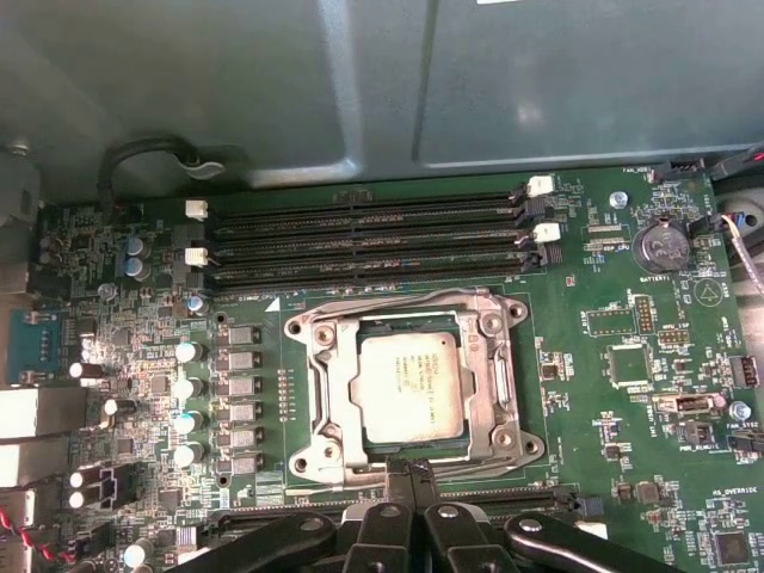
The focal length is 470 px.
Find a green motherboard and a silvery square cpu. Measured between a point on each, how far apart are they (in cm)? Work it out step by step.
Green motherboard: at (622, 419), depth ≈ 19.3 cm
Silvery square cpu: at (410, 386), depth ≈ 18.9 cm
Offset in the image plane ≈ 8.9 cm
Depth offset = 19.3 - 18.9 = 0.4 cm
Total distance = √(offset in the image plane² + depth offset²) = √(8.9² + 0.4²) = 8.9 cm
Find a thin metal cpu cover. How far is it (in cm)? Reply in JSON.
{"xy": [497, 383], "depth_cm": 19.1}
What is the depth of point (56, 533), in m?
0.187
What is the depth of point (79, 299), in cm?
20.5
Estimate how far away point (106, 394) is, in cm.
19.7
